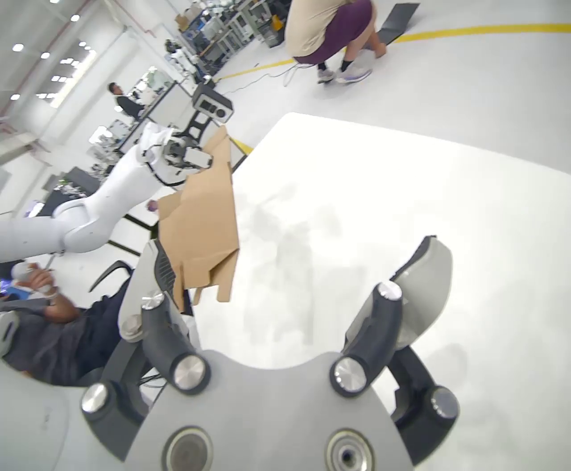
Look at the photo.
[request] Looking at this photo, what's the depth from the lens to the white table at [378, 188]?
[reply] 0.367 m, roughly.
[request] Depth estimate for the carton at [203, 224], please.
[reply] I'd estimate 0.263 m.
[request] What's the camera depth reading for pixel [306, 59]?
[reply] I'd estimate 1.513 m.
